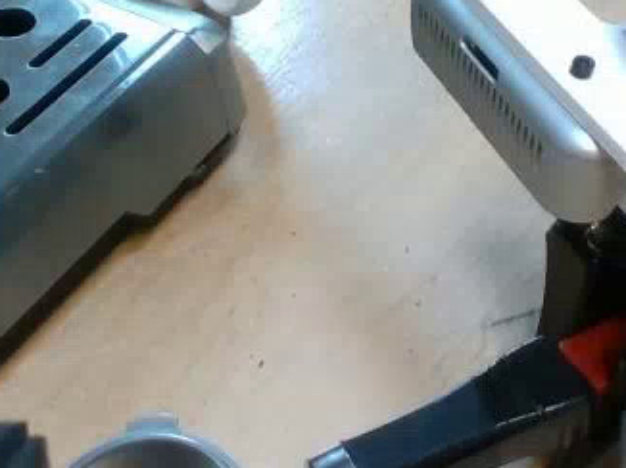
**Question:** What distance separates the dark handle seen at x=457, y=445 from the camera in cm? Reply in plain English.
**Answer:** Looking through the camera, the dark handle seen at x=457, y=445 is about 31.6 centimeters away.

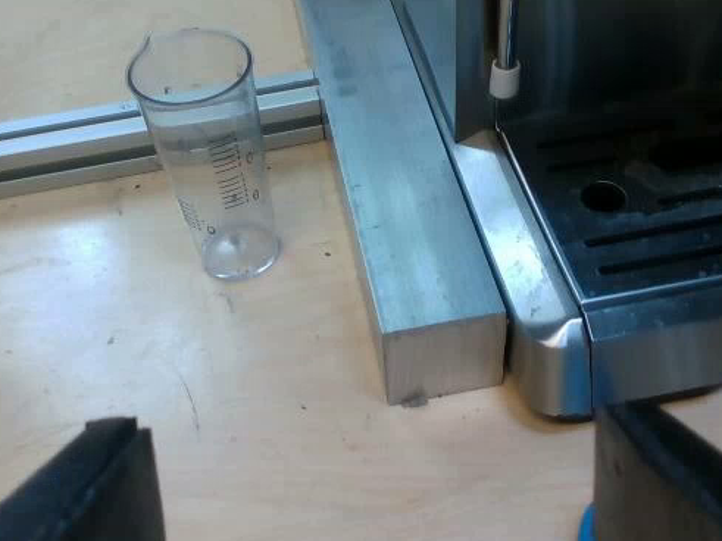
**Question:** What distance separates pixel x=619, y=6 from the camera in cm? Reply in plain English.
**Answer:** Looking through the camera, pixel x=619, y=6 is about 38.5 centimeters away.

